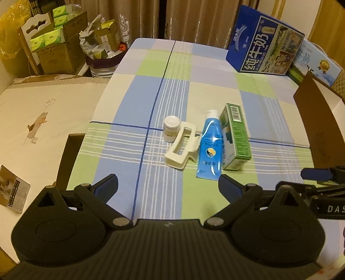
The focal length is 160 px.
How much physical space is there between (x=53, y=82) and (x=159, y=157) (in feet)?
3.238

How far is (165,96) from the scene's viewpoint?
0.369 metres

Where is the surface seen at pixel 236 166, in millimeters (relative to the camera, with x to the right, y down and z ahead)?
(117, 52, 257)

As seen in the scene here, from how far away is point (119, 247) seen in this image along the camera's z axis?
0.045 metres

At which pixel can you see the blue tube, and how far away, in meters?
(210,146), 0.289 meters

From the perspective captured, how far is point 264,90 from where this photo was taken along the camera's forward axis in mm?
433

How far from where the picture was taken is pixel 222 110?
36.1 centimetres

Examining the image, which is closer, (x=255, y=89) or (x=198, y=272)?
(x=198, y=272)

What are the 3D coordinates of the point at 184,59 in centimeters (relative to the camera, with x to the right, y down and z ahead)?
(5.4, -25.3, 48.3)

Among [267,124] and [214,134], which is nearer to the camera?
[214,134]

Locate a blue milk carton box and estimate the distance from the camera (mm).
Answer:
(263,43), 380 mm

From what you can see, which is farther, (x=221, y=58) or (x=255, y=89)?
(x=221, y=58)

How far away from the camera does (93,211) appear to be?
65mm

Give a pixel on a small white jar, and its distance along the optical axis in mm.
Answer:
(171, 128), 270 mm

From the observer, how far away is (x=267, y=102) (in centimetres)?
40.1

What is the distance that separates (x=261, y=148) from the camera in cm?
30.7

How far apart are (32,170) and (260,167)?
30.94 inches

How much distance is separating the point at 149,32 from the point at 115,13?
1.355 feet

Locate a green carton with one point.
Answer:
[236,138]

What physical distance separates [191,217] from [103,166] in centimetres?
16.8

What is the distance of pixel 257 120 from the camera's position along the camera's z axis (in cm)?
35.4

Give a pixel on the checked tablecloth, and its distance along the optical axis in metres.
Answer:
(151,71), 0.425 metres
